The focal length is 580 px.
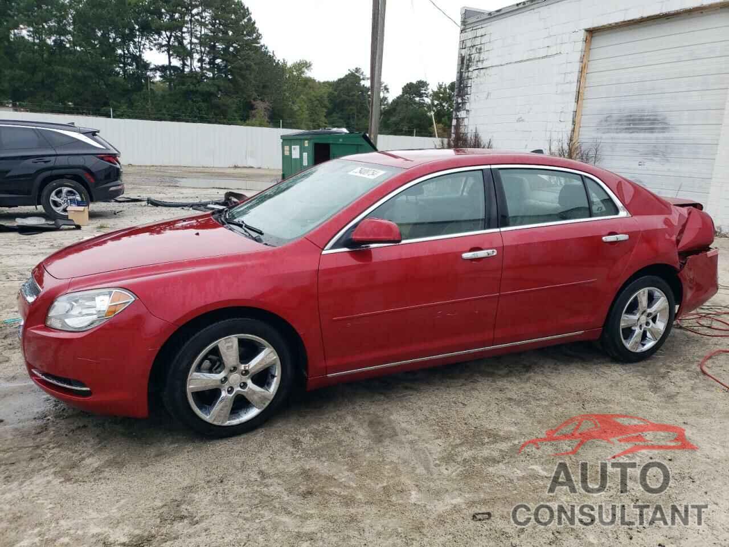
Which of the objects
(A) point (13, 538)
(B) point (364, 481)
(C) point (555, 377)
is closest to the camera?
(A) point (13, 538)

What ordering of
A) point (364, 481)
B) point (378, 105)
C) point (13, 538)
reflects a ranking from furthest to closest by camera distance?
1. point (378, 105)
2. point (364, 481)
3. point (13, 538)

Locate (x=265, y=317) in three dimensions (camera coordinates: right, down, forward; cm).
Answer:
(-55, 24, 320)

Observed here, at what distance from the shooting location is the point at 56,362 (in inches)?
115

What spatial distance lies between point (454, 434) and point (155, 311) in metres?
1.79

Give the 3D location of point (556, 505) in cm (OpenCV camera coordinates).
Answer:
(90, 109, 272)

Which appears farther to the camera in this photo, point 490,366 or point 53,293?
point 490,366

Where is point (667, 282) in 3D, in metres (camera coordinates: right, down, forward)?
(2.37, 0.07, 4.53)

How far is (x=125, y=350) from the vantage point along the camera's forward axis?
114 inches

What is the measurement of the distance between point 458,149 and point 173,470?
290cm

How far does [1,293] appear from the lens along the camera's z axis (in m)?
5.78

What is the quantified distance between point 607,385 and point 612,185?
1460mm

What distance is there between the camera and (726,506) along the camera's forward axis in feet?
8.95

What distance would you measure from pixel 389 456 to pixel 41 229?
8.09 meters

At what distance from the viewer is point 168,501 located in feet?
8.79

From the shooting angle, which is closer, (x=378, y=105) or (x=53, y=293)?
(x=53, y=293)

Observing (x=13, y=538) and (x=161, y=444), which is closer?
(x=13, y=538)

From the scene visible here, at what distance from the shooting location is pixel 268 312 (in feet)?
10.5

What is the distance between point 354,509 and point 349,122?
7566cm

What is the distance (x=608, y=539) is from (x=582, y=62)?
12.1 m

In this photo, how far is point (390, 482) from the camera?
286cm

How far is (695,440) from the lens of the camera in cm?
332

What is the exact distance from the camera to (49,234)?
8.96m
